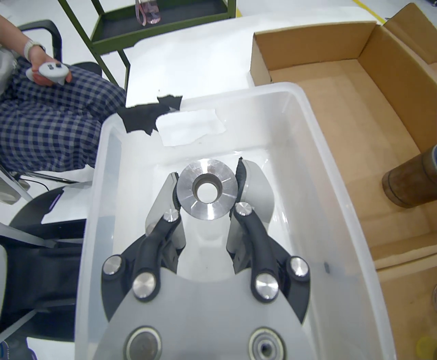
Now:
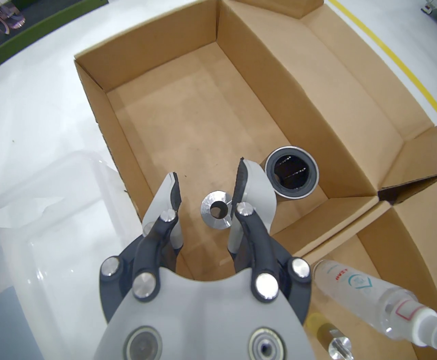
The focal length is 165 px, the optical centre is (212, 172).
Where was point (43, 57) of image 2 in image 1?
[200, 38]
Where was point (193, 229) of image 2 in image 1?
hidden
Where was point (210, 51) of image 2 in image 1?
[351, 64]
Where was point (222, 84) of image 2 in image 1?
[361, 91]
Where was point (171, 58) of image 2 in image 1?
[316, 61]
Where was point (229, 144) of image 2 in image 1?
[366, 141]
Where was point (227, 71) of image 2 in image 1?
[367, 83]
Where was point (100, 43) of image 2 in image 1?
[279, 29]
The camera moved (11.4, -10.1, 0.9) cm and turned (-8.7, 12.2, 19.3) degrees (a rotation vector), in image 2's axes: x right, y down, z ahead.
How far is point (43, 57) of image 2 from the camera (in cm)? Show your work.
Same point in image 1: (200, 38)
Lens distortion: too large to triangulate
Depth ≈ 28.0 cm
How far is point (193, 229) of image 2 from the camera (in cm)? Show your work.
Same point in image 1: hidden, so can't triangulate
Depth ≈ 20.7 cm
